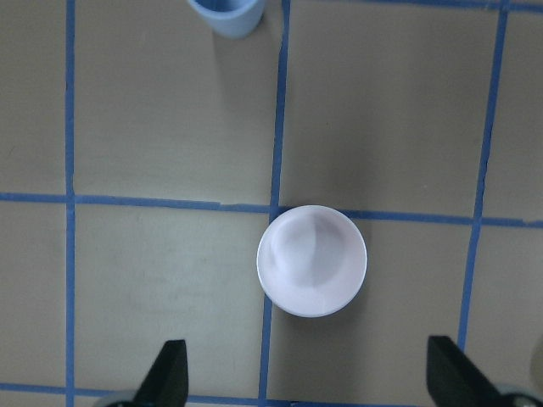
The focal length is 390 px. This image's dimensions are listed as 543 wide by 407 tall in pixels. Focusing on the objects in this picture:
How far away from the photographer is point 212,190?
46.6 centimetres

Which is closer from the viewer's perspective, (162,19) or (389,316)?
(162,19)

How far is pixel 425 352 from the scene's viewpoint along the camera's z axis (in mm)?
488

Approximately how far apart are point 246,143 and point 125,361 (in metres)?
0.310

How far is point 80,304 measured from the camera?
1.583 feet

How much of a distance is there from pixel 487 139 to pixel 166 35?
387 millimetres

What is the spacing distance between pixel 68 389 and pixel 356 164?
45.6 centimetres

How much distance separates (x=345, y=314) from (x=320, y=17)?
0.349 m

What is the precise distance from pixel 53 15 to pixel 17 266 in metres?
0.298

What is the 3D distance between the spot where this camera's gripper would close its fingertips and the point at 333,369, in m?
0.368

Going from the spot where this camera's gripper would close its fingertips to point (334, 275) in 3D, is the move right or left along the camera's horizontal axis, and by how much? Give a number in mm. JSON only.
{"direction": "right", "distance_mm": 60}

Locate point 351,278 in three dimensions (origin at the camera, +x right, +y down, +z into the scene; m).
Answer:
(0.089, 0.084, 0.448)

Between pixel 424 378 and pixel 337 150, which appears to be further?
pixel 424 378

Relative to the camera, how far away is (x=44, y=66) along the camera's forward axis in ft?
1.474

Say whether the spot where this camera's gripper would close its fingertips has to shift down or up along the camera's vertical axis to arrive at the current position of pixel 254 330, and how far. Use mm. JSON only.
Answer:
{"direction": "down", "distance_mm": 97}

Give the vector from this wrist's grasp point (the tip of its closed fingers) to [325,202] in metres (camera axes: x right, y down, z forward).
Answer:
(0.049, -0.061, 0.307)

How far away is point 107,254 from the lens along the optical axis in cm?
47.5

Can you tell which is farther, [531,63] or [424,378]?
[424,378]

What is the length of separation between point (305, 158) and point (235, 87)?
114 mm

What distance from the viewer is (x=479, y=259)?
474 mm

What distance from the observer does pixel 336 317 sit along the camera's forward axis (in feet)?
1.586

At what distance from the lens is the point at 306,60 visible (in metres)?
0.447

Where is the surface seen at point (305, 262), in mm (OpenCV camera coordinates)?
(38, 69, 473)

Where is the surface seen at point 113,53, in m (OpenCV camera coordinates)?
(-0.183, -0.172, 0.447)

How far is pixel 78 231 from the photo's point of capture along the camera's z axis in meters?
0.472
